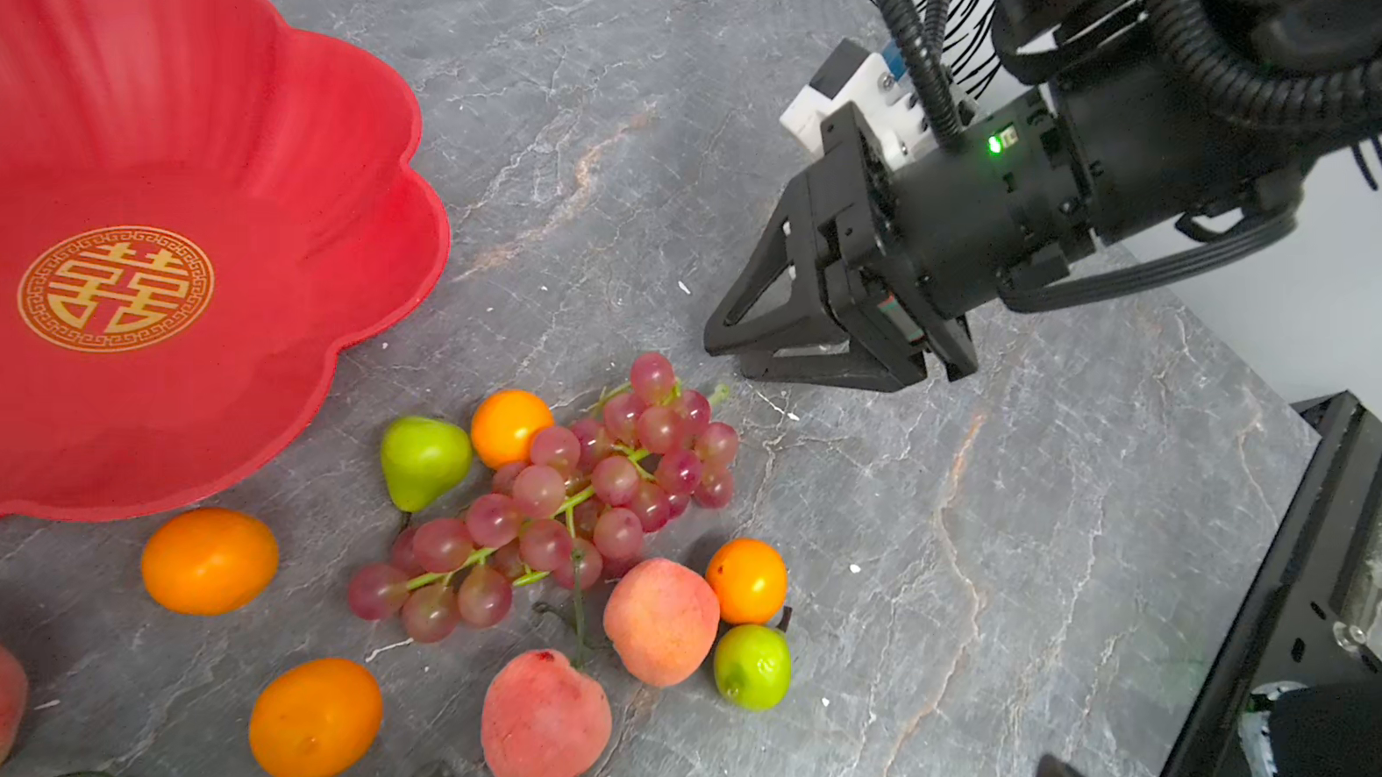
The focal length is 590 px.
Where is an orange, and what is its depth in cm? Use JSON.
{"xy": [318, 710], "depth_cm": 17.4}
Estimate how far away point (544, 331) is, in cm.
28.5
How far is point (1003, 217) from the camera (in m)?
0.195
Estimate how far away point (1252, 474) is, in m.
0.382
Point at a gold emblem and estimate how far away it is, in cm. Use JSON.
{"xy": [114, 290], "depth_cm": 23.5}
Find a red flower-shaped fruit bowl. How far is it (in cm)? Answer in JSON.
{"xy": [178, 220], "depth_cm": 25.4}
